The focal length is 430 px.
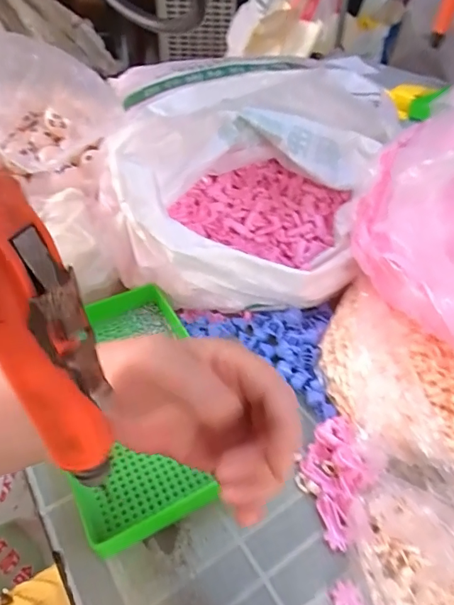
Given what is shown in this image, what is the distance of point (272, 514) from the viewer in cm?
35.6

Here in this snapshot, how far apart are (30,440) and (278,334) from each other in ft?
0.881

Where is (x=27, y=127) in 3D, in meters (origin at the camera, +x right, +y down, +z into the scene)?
(-0.318, -0.280, 0.694)

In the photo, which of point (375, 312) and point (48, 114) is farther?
point (48, 114)

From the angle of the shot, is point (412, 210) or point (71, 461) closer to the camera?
point (71, 461)

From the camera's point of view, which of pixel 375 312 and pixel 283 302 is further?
pixel 283 302

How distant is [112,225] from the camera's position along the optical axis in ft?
1.720

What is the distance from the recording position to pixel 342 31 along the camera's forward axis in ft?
4.136

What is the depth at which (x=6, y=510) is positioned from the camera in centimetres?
70.5

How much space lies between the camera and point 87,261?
0.491 meters

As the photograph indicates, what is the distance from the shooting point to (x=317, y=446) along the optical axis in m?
0.392

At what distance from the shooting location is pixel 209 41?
250.1 centimetres

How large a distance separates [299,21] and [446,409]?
1213 millimetres

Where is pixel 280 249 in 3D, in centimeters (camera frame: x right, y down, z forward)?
(7.3, -7.1, 58.9)

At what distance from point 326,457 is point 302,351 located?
0.107 metres

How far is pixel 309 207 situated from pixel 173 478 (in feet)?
1.304

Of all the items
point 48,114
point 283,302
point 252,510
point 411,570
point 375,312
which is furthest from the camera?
point 48,114

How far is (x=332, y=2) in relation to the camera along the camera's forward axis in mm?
1212

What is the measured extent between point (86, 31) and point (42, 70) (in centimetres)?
166.9

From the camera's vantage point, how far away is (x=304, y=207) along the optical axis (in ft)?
1.973

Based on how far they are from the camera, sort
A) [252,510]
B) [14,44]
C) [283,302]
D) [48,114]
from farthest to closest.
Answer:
[48,114], [14,44], [283,302], [252,510]

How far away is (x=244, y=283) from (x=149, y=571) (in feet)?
0.888

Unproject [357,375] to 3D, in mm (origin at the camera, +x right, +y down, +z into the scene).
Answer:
(117, 66, 389)
